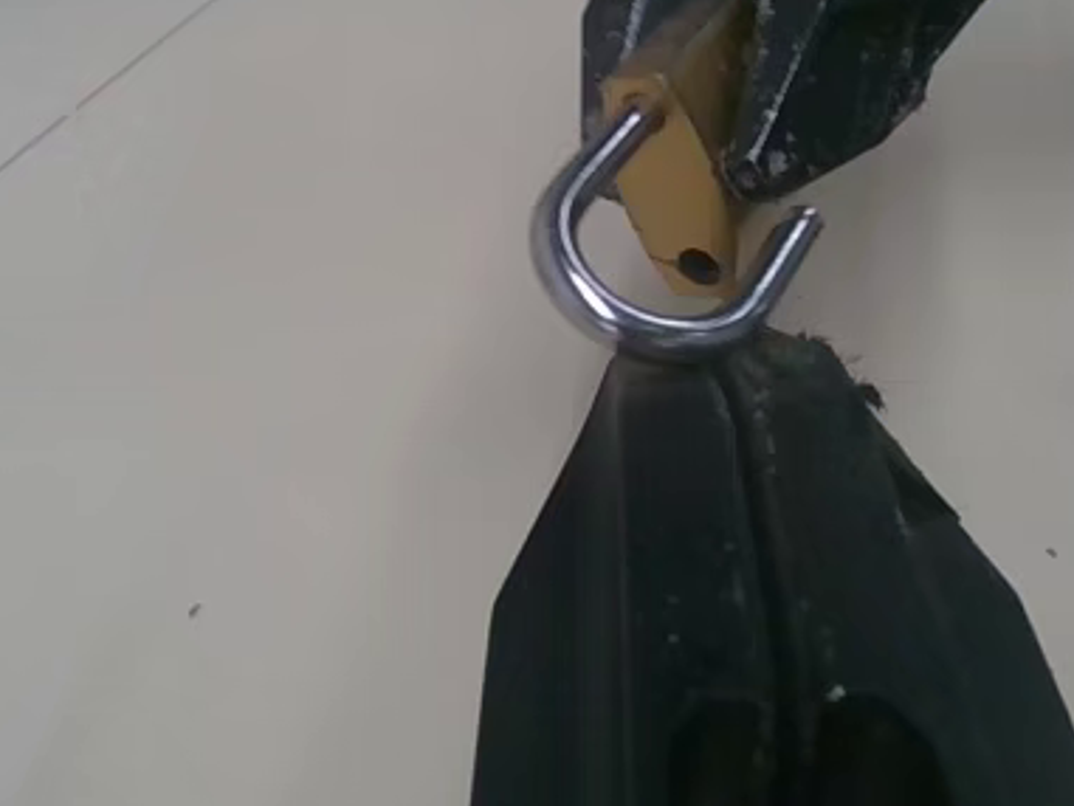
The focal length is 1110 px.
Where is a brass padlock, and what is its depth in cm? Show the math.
Location: (689, 69)
Opposite edges: (668, 283), (679, 13)
Size in pixels = sqrt((679 - 668)^2 + (283 - 13)^2) = 270 px
Actual size: about 2.5 cm
Distance = focal length * actual size / size in pixels = 1110 * 2.5 / 270 = 10.3 cm
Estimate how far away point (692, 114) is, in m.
0.093
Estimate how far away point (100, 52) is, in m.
0.379
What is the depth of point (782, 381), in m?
0.079
